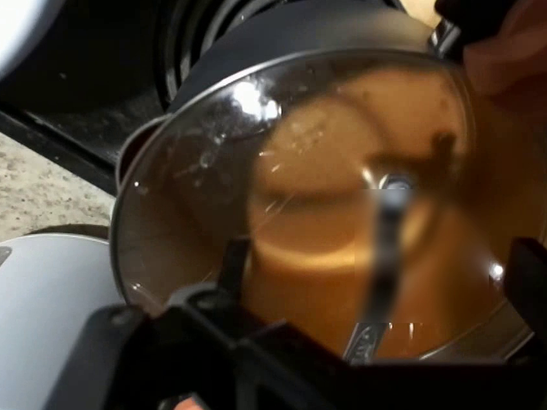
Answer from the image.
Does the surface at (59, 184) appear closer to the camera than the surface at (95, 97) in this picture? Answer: No
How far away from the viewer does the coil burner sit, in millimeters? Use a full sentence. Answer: The distance from the camera to the coil burner is 299 mm.
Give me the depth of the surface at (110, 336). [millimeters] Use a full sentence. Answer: The surface at (110, 336) is at a depth of 102 mm.
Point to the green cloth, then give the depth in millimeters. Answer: I can't spot any green cloth.
